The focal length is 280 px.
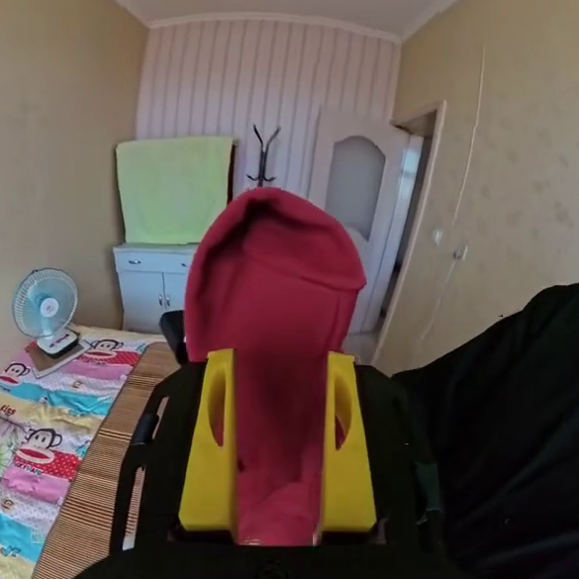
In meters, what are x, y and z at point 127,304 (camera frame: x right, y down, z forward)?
(-1.317, 0.067, 2.072)

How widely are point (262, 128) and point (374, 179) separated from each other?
3.290 ft

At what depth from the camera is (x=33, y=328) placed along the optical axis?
918 millimetres

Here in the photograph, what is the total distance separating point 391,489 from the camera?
0.190 ft

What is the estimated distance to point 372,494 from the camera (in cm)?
5.7

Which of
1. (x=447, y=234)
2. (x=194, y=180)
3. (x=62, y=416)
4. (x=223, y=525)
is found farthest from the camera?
(x=194, y=180)

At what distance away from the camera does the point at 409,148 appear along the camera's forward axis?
2312mm

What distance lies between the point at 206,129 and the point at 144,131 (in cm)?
53.1

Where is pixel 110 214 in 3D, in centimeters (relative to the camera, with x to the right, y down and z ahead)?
(-133.6, -64.0, 188.0)

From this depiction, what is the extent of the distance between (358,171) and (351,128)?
37.4cm

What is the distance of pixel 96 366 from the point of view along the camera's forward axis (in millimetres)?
1018

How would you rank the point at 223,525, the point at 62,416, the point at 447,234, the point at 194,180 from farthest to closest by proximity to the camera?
the point at 194,180, the point at 447,234, the point at 62,416, the point at 223,525

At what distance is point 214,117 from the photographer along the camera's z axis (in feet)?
6.59

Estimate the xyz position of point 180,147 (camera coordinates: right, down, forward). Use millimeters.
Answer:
(-766, -1067, 1870)

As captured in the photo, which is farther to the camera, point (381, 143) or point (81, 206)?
point (381, 143)

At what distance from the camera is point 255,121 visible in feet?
6.69

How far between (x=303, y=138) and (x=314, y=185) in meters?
0.40

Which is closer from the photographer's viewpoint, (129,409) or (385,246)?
(129,409)

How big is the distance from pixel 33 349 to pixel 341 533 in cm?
163.4

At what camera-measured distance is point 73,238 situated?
1459 millimetres

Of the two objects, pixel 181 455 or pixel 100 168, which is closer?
pixel 181 455

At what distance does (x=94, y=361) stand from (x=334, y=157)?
219.6 cm

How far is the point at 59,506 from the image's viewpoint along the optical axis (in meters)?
0.45
